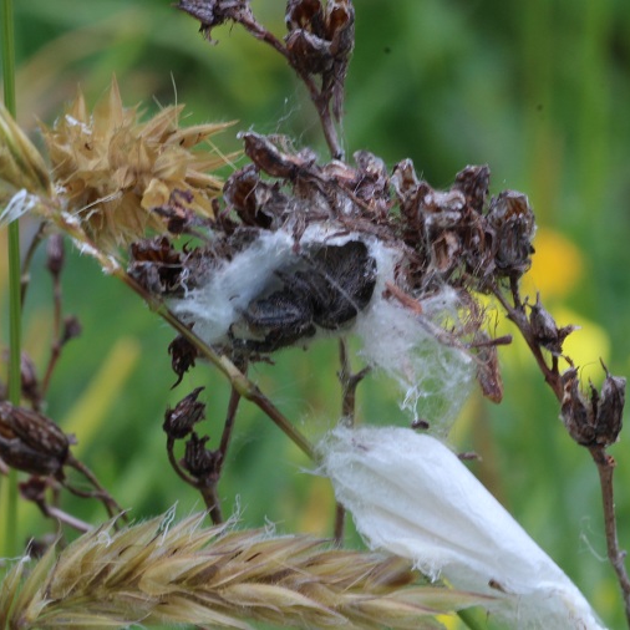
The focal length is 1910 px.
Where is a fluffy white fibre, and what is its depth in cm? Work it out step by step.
Location: (375, 321)
Opposite edges: (220, 267), (474, 371)
Span in the image = √((474 − 220)² + (371 − 267)²) = 274 px
True span ≈ 1.6 cm
Depth = focal length × true span ÷ span in the image = 1910 × 1.6 ÷ 274 = 11.2 cm
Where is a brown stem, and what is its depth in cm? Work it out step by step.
Location: (346, 417)
Opposite edges: (339, 544), (344, 338)
Span in the image = √((344 − 339)² + (544 − 338)²) = 206 px
True span ≈ 1.2 cm
Depth = focal length × true span ÷ span in the image = 1910 × 1.2 ÷ 206 = 11.1 cm
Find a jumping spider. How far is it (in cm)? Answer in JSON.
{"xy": [310, 296], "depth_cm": 10.9}
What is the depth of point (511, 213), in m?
0.109
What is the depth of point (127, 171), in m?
0.112
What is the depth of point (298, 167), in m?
0.108
